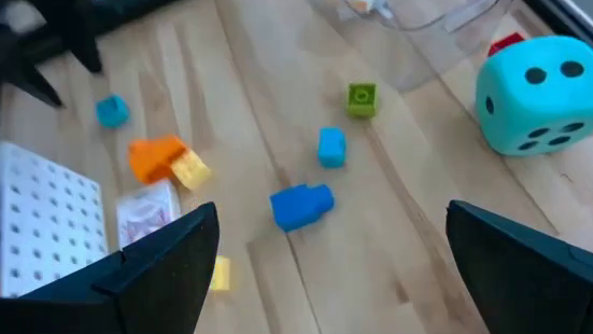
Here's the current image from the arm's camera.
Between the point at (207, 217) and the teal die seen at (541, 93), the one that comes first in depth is the point at (207, 217).
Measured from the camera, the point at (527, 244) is 0.07 m away.
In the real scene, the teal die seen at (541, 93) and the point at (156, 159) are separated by 0.38 m, point to point.
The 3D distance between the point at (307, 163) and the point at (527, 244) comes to 0.32 m.
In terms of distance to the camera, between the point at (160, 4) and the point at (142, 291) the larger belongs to the point at (160, 4).
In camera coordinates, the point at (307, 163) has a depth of 0.39 m.
